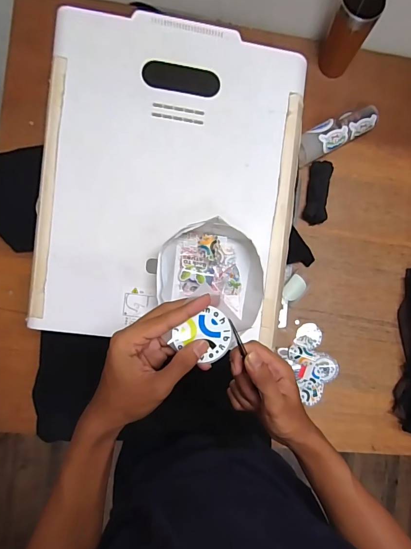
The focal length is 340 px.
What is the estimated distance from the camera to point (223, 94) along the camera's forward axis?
2.062ft

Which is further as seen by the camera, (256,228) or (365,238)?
(365,238)

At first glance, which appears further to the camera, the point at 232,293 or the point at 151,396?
the point at 232,293

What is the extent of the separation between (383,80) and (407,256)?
0.39 meters

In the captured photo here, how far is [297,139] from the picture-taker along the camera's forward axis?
627 mm

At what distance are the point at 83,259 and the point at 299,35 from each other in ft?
2.38

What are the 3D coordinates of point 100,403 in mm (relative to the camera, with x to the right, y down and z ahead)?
(-102, 128, 324)

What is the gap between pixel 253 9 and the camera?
0.95 m

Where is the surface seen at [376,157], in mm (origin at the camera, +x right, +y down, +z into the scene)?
(387, -250, 811)

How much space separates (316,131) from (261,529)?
73.7 centimetres

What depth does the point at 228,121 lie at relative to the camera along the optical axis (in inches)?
24.41

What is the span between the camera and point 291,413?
13.41 inches

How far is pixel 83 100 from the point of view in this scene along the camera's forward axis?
24.51 inches

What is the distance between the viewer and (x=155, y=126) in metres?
0.62

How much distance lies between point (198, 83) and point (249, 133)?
11.2 cm

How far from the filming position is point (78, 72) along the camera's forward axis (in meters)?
0.63

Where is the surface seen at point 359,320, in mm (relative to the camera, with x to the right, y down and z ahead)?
(350, 107, 741)

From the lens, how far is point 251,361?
337 mm

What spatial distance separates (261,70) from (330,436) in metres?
0.70

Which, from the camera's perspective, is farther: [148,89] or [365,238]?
[365,238]

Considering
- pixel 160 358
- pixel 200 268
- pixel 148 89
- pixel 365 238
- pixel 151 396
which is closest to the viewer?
pixel 151 396

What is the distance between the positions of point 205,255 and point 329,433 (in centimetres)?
47.2

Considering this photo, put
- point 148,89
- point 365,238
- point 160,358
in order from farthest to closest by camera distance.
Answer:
point 365,238 > point 148,89 > point 160,358
